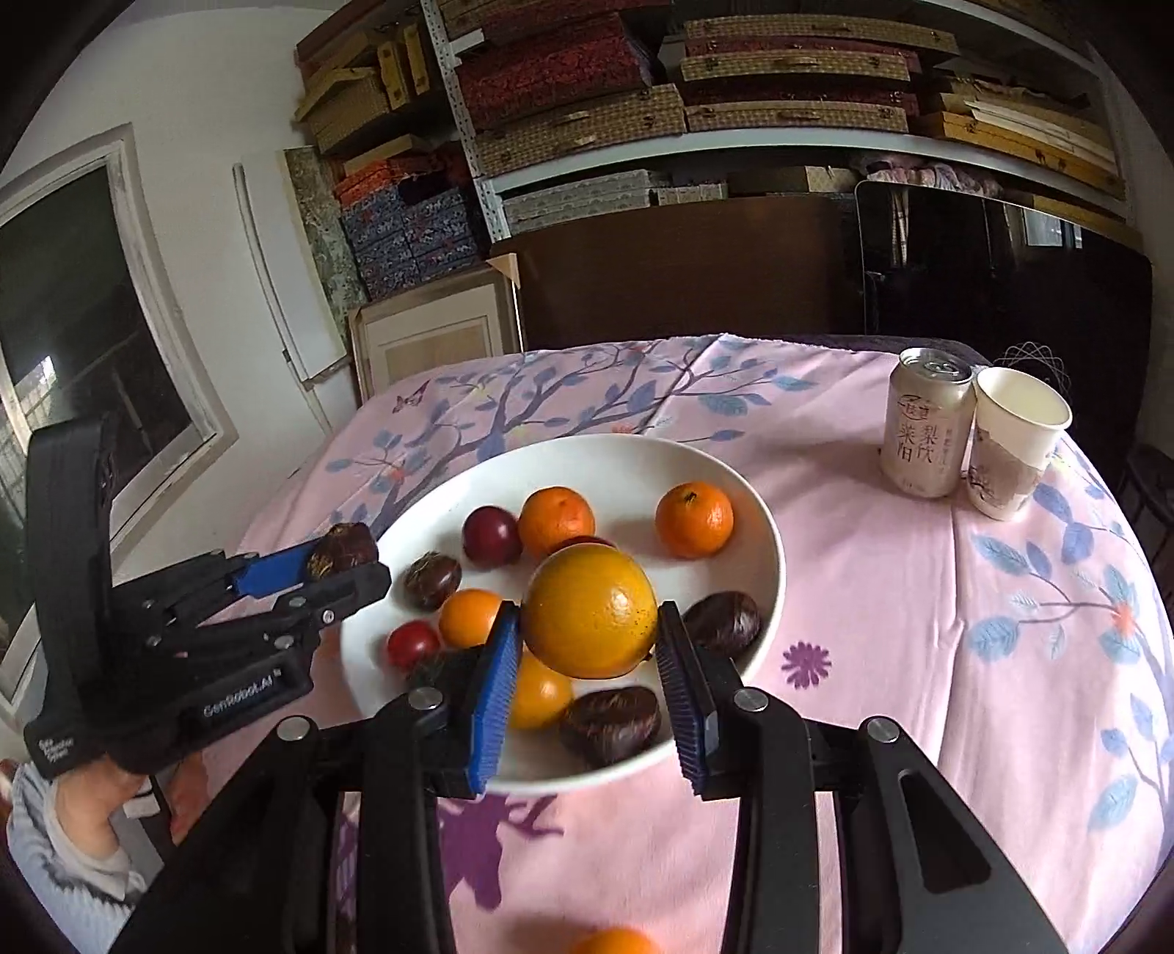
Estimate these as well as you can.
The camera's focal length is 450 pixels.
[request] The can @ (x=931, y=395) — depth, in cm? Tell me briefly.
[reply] Roughly 21.2 cm from the viewpoint.
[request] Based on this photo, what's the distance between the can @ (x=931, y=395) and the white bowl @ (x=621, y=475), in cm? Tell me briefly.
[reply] I get 22.0 cm.
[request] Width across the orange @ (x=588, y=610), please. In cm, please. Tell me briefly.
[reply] 3.3 cm wide.
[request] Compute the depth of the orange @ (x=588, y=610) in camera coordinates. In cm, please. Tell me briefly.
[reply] About 10.3 cm.
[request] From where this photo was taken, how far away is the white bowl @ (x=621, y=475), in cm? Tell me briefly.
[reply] It's about 32.3 cm away.
